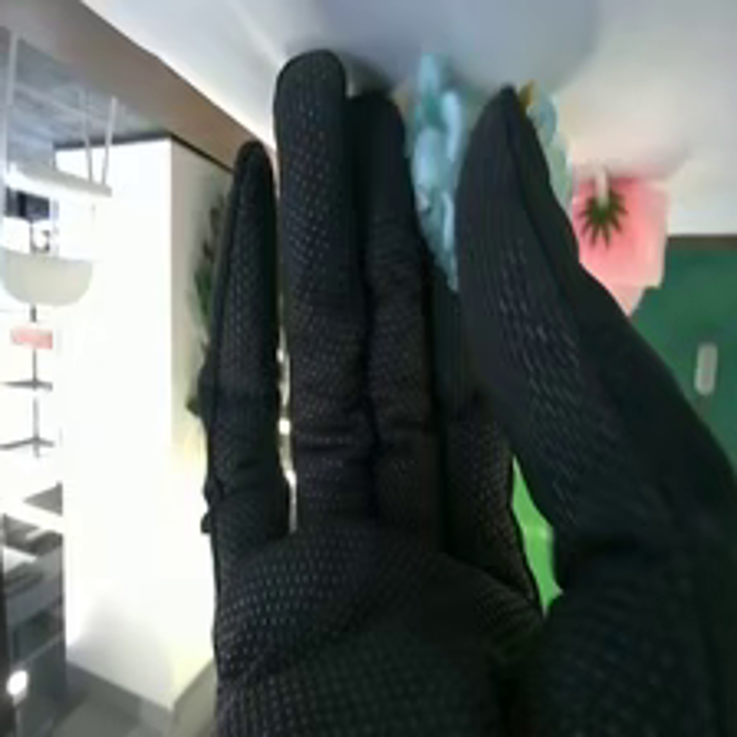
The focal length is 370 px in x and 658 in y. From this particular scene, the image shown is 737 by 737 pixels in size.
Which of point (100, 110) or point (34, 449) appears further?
point (34, 449)

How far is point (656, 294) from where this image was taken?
0.62 metres

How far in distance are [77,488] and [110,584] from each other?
48.7 cm

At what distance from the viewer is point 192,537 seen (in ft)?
9.21

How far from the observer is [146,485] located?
2668 millimetres

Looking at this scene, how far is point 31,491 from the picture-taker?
3153 millimetres

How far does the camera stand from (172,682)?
2654 millimetres

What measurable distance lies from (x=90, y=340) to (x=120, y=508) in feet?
2.42

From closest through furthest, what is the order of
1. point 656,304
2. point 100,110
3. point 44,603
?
1. point 656,304
2. point 100,110
3. point 44,603

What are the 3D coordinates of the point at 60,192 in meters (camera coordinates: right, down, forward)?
(-1.583, -0.497, 1.873)

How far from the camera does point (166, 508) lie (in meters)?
2.61

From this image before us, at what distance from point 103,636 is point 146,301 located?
4.782ft

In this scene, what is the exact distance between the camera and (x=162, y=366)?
262.1cm

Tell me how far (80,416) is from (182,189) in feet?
4.10

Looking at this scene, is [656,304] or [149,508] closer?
[656,304]

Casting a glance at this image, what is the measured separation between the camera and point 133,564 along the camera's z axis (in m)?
2.70

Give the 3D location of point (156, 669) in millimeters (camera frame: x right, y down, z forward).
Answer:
(-1564, 1237, 2670)

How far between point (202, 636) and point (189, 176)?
1995 mm

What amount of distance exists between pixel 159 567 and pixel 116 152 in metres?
1.71

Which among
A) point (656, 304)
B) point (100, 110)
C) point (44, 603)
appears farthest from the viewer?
point (44, 603)

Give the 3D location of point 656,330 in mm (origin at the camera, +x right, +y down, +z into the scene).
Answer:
(478, -34, 619)

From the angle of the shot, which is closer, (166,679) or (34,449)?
(166,679)

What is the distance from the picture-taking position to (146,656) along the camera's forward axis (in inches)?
105.64
